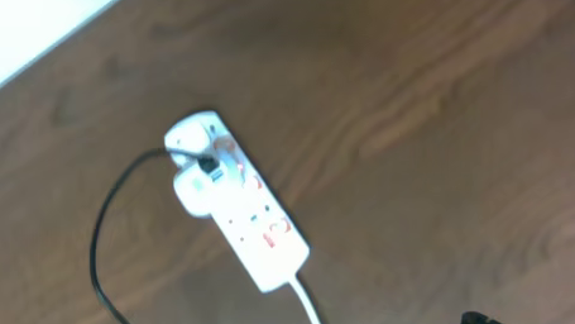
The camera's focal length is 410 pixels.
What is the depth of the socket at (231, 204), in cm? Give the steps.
Actual span ≈ 20.7 cm
Opposite edges: (176, 125), (286, 281)
Span in pixels = sqrt((286 - 176)^2 + (281 - 125)^2) = 191 px
Depth = focal length * actual span / span in pixels = 410 * 20.7 / 191 = 44.4 cm
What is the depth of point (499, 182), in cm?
41.4
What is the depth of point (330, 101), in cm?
45.8
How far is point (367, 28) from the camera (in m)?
0.460
